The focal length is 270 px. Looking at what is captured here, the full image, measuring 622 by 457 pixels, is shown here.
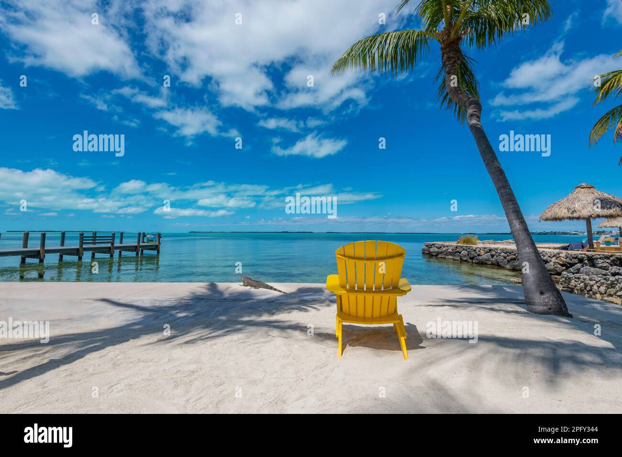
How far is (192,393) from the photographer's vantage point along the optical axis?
238 cm

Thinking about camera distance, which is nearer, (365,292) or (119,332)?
(365,292)

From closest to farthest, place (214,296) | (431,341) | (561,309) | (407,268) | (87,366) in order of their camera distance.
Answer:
(87,366) → (431,341) → (561,309) → (214,296) → (407,268)

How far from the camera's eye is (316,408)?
7.12ft

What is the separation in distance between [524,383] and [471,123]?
5.49 meters

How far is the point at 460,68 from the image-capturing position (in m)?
7.79

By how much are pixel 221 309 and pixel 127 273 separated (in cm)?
1383

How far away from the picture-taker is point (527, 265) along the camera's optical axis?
5246mm

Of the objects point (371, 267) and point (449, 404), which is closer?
point (449, 404)

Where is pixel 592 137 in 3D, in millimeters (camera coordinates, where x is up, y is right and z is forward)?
(3664, 11288, 10844)

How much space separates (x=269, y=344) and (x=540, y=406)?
275 centimetres

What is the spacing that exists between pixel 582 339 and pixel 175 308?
649cm

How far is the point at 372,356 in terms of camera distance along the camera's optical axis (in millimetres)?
3162

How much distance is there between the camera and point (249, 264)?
1922cm

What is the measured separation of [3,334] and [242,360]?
373 cm

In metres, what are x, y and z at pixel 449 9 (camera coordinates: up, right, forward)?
(5.54, 3.51, 6.84)

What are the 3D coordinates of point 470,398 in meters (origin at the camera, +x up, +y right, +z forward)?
(-1.40, 1.31, 2.22)

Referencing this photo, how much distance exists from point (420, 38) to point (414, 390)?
816cm

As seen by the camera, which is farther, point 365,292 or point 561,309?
point 561,309

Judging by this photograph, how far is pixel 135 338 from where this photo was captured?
149 inches

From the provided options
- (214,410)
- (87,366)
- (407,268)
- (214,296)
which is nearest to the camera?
(214,410)

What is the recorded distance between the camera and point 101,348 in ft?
11.2

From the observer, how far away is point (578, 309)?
5254mm
